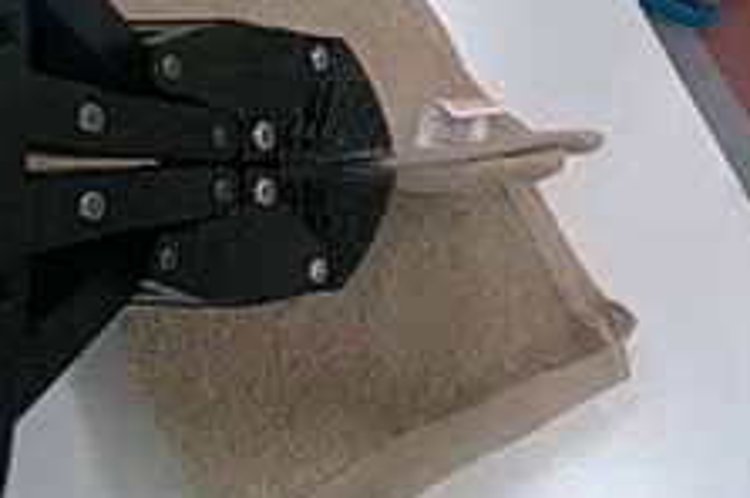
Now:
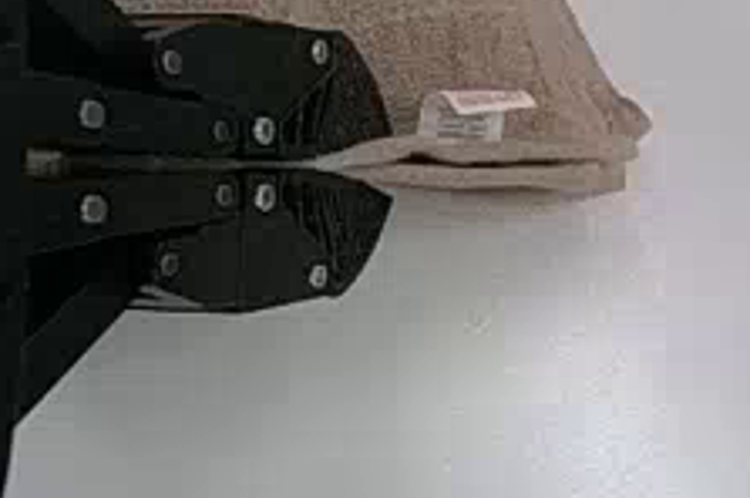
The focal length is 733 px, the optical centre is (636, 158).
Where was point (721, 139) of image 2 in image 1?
[710, 309]
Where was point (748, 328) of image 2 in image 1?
out of view
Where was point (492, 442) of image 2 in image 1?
out of view
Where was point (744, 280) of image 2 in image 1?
out of view
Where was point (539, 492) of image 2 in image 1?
out of view
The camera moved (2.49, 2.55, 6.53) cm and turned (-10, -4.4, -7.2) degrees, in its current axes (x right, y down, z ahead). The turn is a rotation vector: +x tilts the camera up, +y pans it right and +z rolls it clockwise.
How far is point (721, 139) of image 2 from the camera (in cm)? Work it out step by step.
Same point in image 1: (710, 309)
Lens distortion: small
With the camera's turn undone = (710, 309) rotated by (10, 4.4, 7.2) degrees = (754, 192)
Disparity in y = 192 − 139 = 53 px
Pixels from centre = 192 − 158 = 34 px
Depth = (focal length × move down − pixels from centre × move ahead) ÷ disparity = (733 × 2.55 − 34 × 6.53) ÷ 53 = (1869.15 − 222.02) ÷ 53 = 1647.13 ÷ 53 = 31.1 cm
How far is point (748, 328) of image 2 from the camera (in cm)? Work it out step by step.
Same point in image 1: out of view, so can't triangulate
Depth by eye ≈ 28.6 cm
